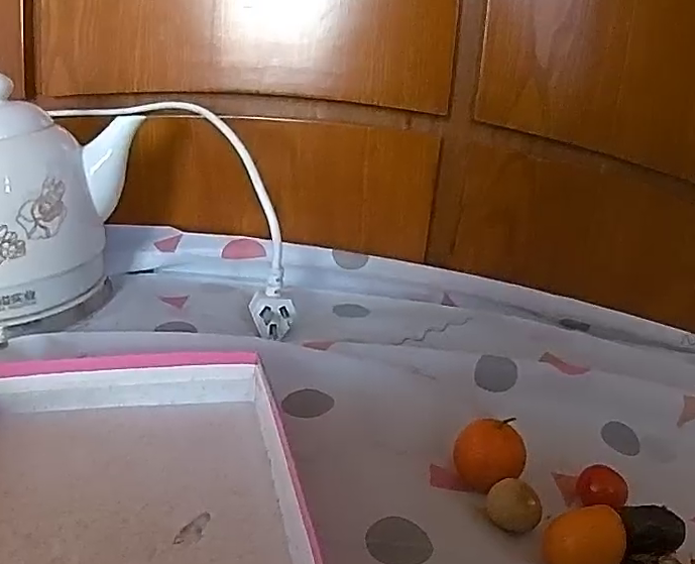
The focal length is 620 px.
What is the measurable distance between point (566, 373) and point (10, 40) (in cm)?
54.6

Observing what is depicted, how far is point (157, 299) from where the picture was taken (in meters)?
0.464

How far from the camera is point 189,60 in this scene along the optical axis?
503 mm

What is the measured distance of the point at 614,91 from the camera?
1.613 feet

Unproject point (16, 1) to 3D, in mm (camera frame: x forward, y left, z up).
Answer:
(482, 282, 288)

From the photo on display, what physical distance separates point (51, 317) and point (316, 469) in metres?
0.242

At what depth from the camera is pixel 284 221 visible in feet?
1.795

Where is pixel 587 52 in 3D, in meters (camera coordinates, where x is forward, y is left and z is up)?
(0.482, -0.206, 0.208)

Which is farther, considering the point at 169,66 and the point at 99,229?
the point at 169,66

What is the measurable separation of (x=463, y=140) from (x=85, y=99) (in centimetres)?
33.0

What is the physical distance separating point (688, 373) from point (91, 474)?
0.492 m

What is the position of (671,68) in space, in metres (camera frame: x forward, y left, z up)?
(0.478, -0.285, 0.210)

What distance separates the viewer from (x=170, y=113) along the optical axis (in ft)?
1.703

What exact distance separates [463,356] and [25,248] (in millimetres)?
301

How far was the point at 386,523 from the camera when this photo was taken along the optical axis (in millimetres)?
261

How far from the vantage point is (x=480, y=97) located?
0.506m

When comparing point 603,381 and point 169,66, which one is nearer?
point 603,381

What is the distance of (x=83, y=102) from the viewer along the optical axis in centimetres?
51.8

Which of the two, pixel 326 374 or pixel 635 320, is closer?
pixel 326 374

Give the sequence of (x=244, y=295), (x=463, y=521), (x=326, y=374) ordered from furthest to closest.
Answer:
(x=244, y=295) > (x=326, y=374) > (x=463, y=521)

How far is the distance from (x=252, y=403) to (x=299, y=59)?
1.013ft

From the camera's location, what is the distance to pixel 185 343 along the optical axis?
0.370 meters

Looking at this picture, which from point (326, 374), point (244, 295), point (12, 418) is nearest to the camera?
point (12, 418)
